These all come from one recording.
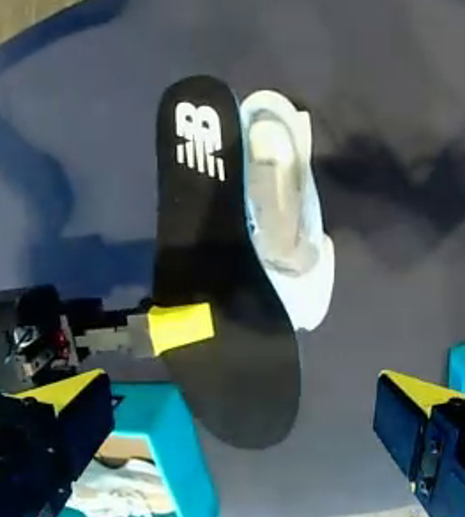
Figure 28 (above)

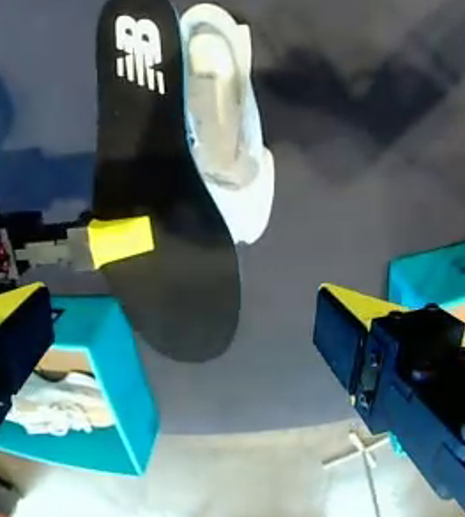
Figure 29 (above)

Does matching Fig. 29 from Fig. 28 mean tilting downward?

yes

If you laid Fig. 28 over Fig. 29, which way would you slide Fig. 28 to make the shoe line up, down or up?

up

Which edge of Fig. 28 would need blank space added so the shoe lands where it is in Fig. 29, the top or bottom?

bottom

